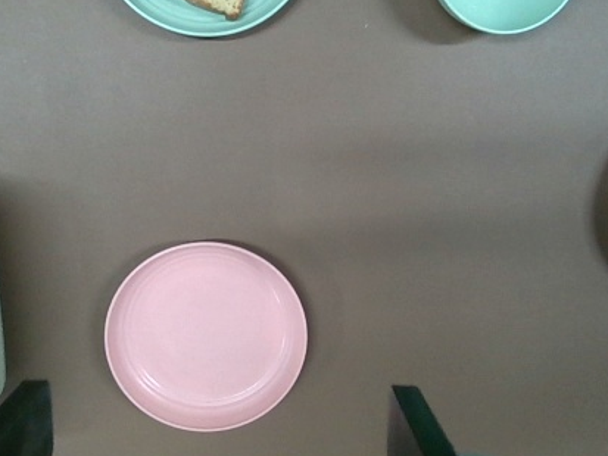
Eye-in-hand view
> How far does pixel (449,224) lie from the point of view of this shot?
A) 59 cm
B) 16 cm
C) 30 cm
A) 59 cm
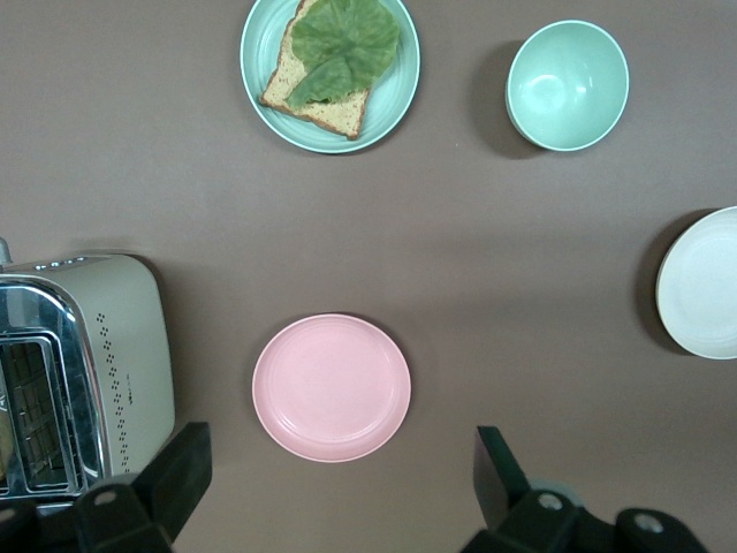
> How far does pixel (449,477) lie from the point of view of this shot?
A) 266 cm
B) 61 cm
C) 128 cm
D) 29 cm
B) 61 cm
